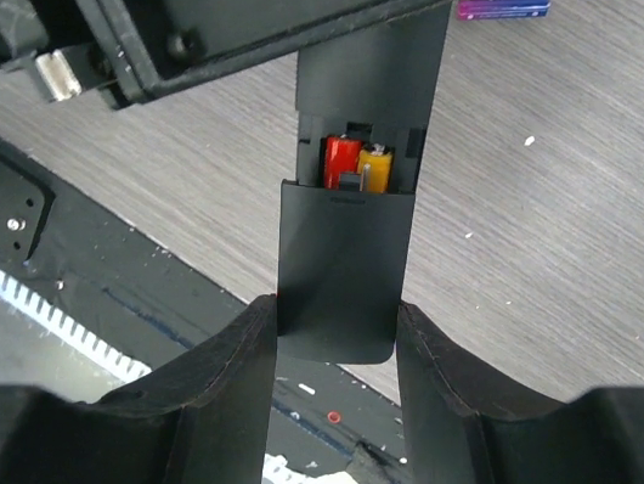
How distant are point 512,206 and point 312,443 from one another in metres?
0.23

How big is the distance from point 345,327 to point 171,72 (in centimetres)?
8.6

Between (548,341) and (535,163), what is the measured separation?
4.34 inches

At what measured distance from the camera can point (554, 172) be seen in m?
0.25

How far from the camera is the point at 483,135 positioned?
25.7cm

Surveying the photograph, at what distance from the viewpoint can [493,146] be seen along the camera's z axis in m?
0.26

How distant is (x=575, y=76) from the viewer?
0.24m

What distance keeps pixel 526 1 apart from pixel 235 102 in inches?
6.59

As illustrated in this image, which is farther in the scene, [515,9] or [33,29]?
[515,9]

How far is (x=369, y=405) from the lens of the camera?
33.4cm

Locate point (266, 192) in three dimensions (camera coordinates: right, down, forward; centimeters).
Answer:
(-3.5, -3.1, 30.4)

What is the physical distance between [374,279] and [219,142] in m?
0.20

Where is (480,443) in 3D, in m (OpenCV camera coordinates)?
(0.018, 0.023, 0.052)

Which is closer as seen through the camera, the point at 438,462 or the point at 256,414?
the point at 438,462

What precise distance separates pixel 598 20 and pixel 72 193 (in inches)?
13.46

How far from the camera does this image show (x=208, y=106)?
297mm

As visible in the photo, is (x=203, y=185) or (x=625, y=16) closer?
(x=625, y=16)

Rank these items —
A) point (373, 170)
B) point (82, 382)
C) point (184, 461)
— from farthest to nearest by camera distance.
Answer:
point (82, 382)
point (373, 170)
point (184, 461)

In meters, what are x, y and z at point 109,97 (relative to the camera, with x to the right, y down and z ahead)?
(-0.052, -0.035, 0.120)

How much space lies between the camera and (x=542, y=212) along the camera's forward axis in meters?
0.26

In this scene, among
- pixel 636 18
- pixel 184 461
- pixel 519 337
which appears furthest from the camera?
pixel 519 337

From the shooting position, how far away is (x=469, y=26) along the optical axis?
0.24 metres

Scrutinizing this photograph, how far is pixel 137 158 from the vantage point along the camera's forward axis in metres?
0.32
